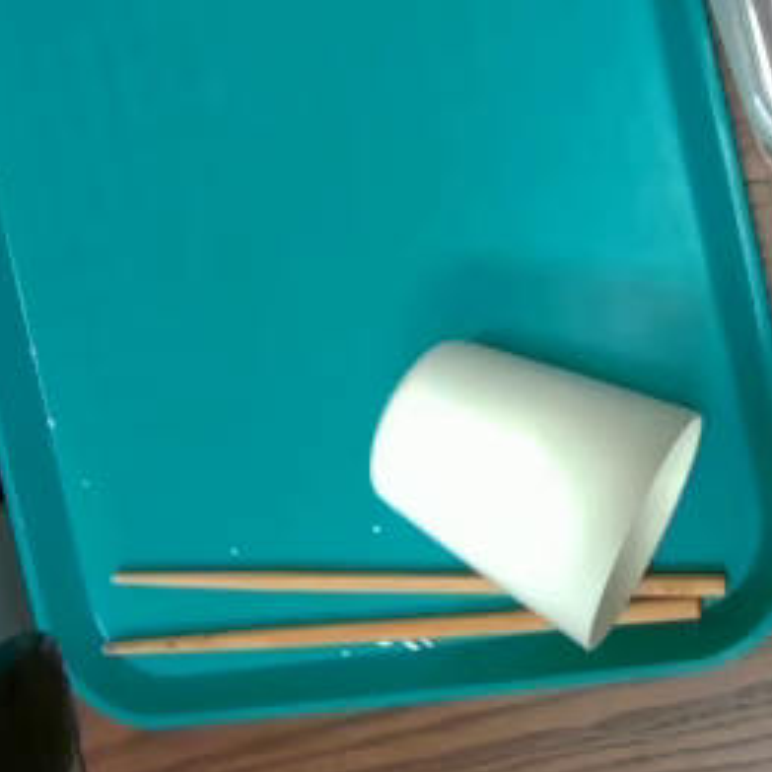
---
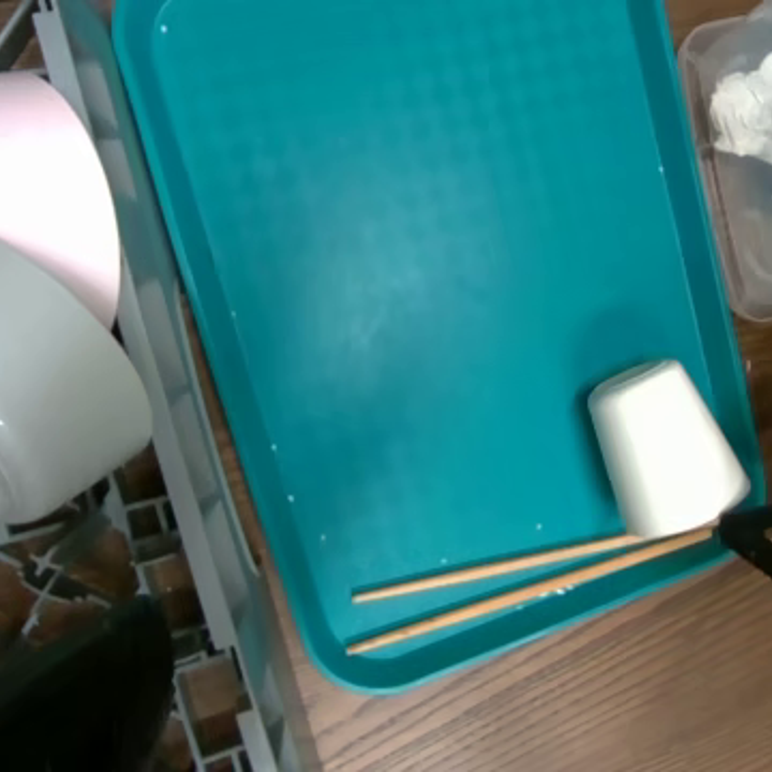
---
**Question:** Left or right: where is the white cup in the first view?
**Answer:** Right

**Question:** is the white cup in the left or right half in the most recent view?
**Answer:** Right

